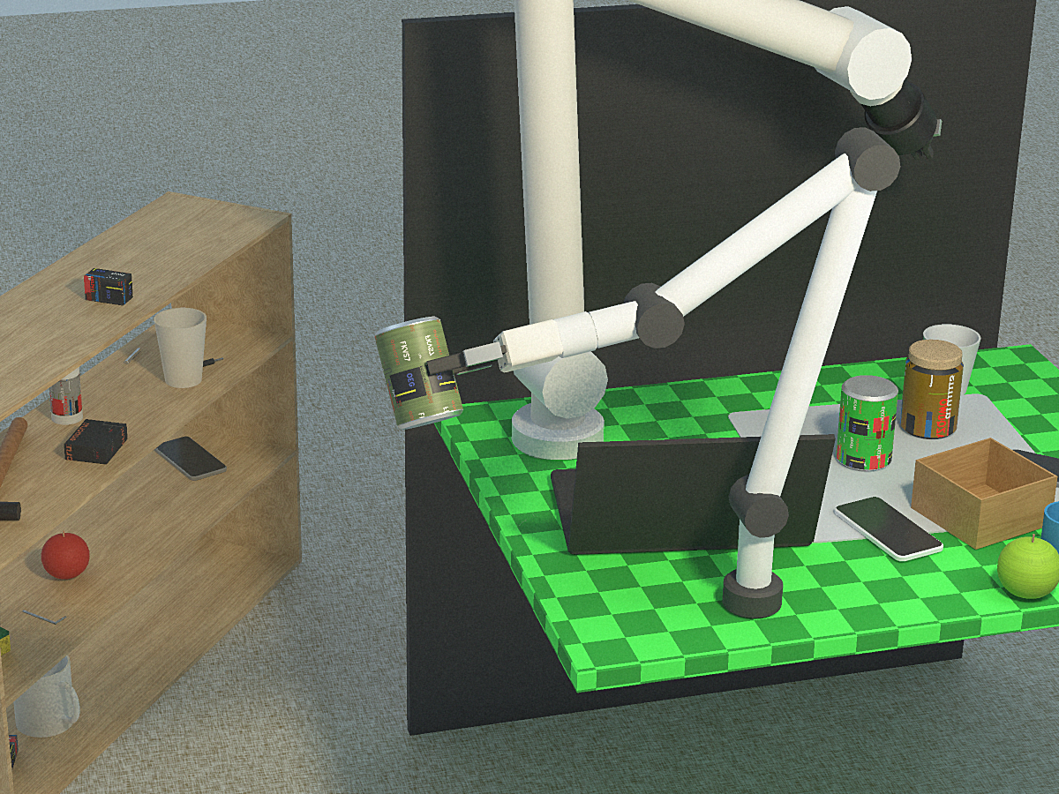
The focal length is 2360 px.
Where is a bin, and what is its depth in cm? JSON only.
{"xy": [983, 480], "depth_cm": 307.7}
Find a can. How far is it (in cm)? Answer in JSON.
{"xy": [867, 423], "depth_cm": 308.0}
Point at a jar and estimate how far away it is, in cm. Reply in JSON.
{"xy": [932, 389], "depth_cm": 316.5}
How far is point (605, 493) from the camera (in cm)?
282.6
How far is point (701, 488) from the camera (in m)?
2.835
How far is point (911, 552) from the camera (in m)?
2.905
